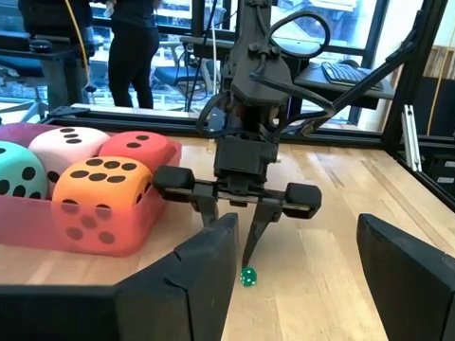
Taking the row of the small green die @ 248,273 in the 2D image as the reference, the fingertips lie above it.
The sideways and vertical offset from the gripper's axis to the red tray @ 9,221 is 0.271 m to the left and 0.094 m down.
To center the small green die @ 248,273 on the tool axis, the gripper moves 0.031 m to the left and 0.156 m down.
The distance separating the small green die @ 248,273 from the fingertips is 0.236 m.
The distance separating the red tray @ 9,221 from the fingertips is 0.335 m.
